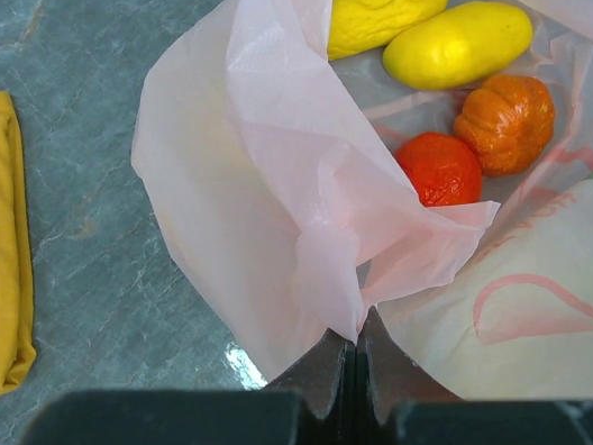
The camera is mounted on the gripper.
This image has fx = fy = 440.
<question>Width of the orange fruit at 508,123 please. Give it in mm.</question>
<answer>72 mm</answer>
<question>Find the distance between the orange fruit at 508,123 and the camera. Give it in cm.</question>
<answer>32.9 cm</answer>
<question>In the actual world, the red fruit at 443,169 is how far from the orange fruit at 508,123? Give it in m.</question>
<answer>0.064 m</answer>
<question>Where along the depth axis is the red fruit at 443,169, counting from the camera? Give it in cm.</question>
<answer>31.7 cm</answer>
